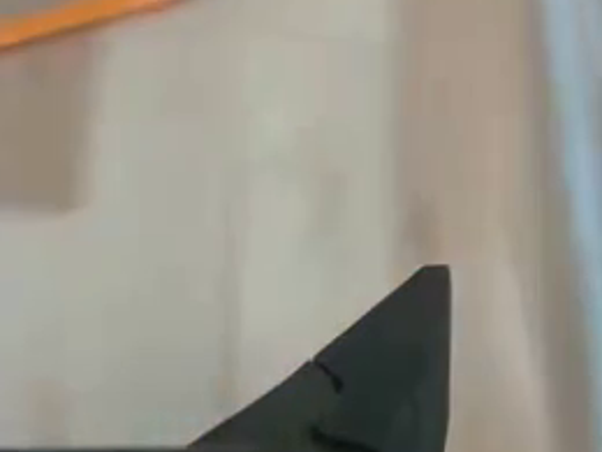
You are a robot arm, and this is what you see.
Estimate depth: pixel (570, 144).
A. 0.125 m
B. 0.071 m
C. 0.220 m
C
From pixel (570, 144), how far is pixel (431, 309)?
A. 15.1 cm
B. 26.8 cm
A
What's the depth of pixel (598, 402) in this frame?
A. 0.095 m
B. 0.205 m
B
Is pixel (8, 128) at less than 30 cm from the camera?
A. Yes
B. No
A
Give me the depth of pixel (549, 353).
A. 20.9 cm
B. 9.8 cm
A
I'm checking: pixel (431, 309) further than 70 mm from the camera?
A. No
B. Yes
B
